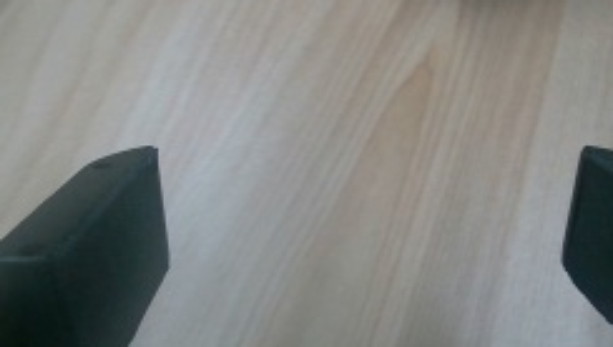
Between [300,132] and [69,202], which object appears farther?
[300,132]

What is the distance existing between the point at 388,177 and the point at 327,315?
0.146ft

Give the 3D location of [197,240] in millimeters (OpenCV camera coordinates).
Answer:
(-29, 18, 149)

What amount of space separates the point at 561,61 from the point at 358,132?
74mm

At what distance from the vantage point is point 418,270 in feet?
0.466

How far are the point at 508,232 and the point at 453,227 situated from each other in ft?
0.050

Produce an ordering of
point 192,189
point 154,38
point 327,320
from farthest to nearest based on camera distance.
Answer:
point 154,38 → point 192,189 → point 327,320

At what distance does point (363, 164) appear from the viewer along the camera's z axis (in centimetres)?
16.0

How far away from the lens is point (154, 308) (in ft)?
0.457

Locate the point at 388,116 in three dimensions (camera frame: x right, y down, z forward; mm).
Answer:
(25, -17, 169)

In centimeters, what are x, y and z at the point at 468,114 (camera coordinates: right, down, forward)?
(5.1, -1.8, 16.8)

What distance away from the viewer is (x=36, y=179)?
161 millimetres

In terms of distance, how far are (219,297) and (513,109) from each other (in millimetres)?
105

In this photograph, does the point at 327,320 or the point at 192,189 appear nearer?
the point at 327,320

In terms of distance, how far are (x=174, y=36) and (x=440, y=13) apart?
92mm

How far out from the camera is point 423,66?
0.179m

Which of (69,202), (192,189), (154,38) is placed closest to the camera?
(69,202)

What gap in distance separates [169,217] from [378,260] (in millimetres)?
59

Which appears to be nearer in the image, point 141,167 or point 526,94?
point 141,167

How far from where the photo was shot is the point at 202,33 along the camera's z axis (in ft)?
0.624

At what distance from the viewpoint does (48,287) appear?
0.069 metres

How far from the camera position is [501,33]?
18.6cm

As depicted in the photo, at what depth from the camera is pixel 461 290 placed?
0.139 metres
